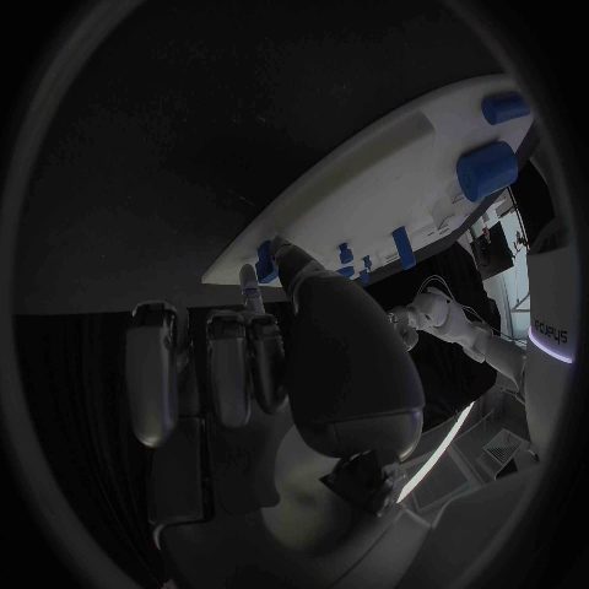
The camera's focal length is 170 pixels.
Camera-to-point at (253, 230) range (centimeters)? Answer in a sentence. The camera is 12.0 centimetres from the point at (253, 230).
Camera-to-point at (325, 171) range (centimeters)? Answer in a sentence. The camera is 8.6 centimetres from the point at (325, 171).
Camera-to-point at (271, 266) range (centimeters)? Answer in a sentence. The camera is 12.9 centimetres from the point at (271, 266).
